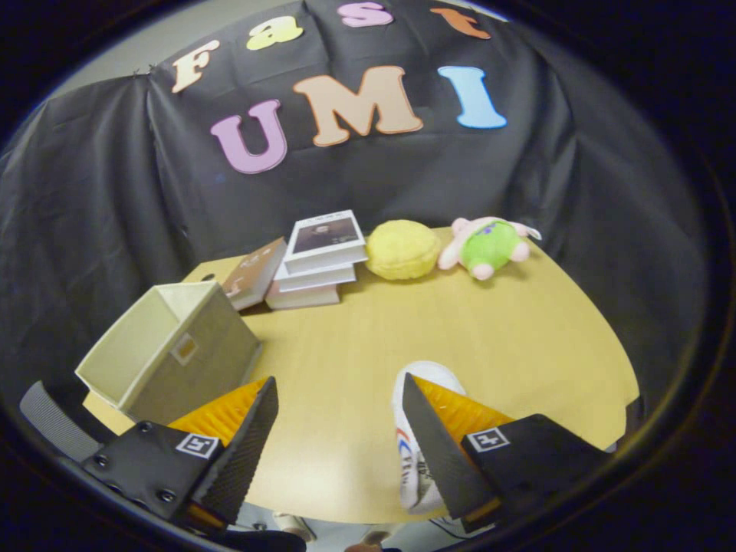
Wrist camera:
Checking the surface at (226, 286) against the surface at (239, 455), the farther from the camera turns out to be the surface at (226, 286).
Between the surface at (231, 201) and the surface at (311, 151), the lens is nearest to the surface at (311, 151).
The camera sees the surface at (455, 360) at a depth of thirty-four centimetres.
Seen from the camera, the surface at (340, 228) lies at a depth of fifty-nine centimetres.
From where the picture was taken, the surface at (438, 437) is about eight centimetres away.
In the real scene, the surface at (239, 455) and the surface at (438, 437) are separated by eight centimetres, point to point.
